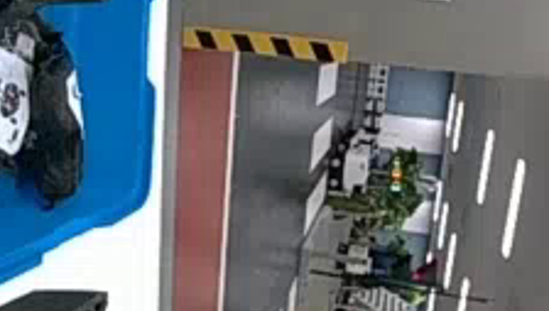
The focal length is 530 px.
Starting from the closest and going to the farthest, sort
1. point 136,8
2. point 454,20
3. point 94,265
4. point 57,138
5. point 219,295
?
point 57,138, point 136,8, point 94,265, point 454,20, point 219,295

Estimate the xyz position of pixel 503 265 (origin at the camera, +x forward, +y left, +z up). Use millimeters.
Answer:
(6674, -2942, -1418)

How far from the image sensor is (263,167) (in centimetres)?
461.1

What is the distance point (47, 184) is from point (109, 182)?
0.272 feet

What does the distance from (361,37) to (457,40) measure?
0.42 metres

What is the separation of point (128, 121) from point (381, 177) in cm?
992.4

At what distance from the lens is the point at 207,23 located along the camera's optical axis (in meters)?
2.52

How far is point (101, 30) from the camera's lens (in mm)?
495

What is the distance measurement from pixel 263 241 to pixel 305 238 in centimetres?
246.9

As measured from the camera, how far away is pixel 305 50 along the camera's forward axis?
2439 mm

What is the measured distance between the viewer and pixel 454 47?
7.453ft

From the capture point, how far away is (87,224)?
0.44m

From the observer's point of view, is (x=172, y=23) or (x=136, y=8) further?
(x=172, y=23)

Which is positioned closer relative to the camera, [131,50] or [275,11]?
[131,50]

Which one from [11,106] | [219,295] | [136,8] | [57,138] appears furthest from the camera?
[219,295]

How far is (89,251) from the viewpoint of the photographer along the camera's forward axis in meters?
0.58

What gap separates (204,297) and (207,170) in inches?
34.34

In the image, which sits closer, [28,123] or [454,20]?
[28,123]

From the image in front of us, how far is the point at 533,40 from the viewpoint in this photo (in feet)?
7.17

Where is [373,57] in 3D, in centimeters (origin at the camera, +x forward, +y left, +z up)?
(236.4, -44.8, 44.2)

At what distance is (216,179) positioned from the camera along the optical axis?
11.352 feet

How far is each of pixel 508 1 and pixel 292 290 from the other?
17.415 ft

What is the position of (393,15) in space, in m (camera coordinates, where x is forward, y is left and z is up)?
(2.311, -0.526, 0.618)
